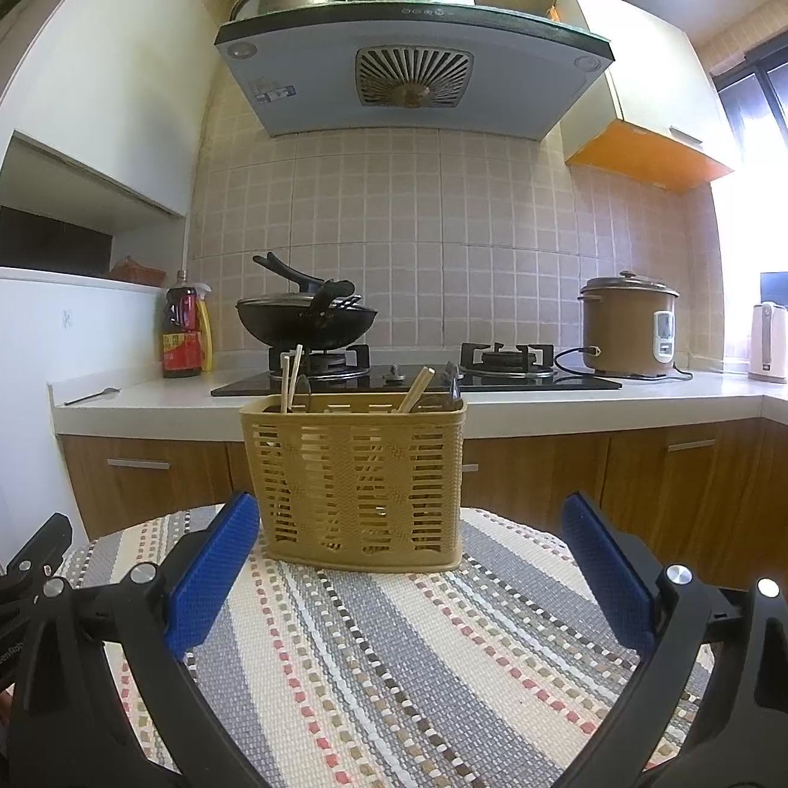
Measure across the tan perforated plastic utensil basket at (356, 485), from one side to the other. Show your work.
Real size ≈ 16.2 cm
Edges: (352, 393), (352, 570)
Apparent size = 570 - 393 = 177 px
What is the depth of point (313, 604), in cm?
25.6
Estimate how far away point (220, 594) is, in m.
0.079
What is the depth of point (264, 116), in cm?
80.0
